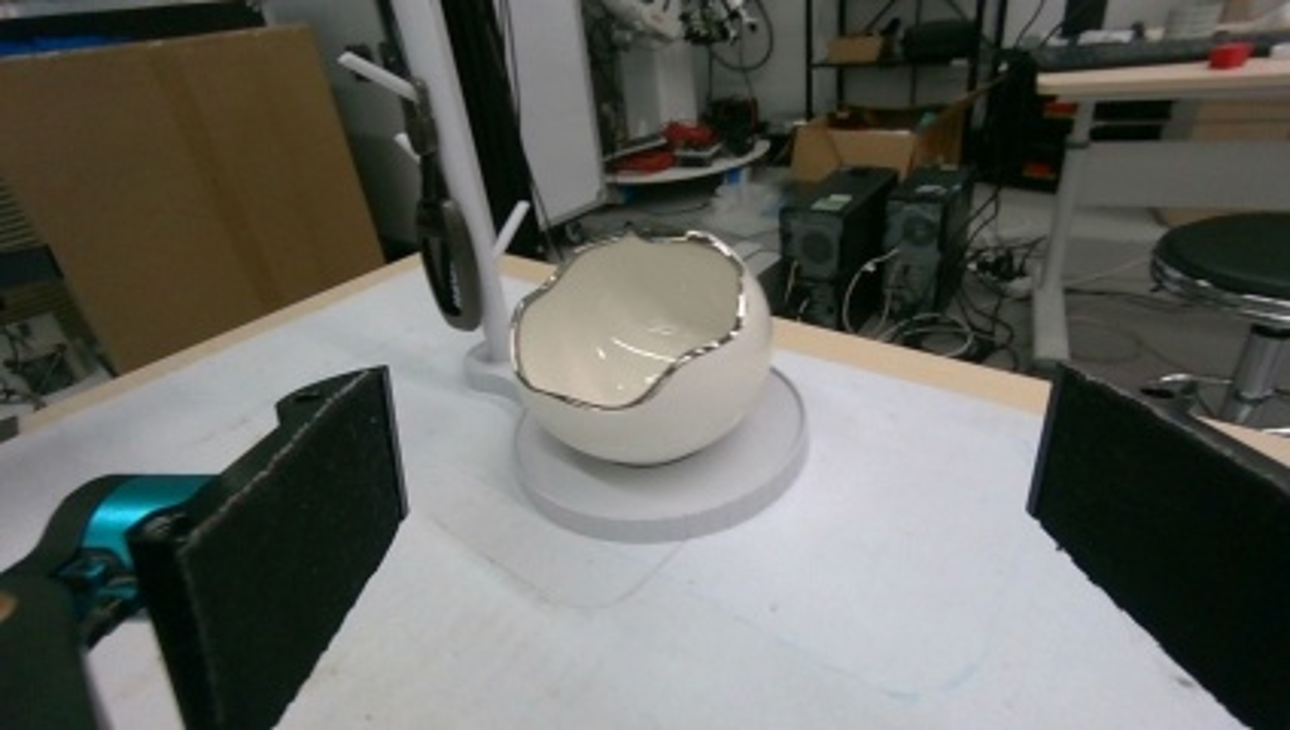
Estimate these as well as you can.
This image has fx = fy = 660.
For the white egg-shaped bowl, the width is 130 mm.
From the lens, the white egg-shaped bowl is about 393 mm away.
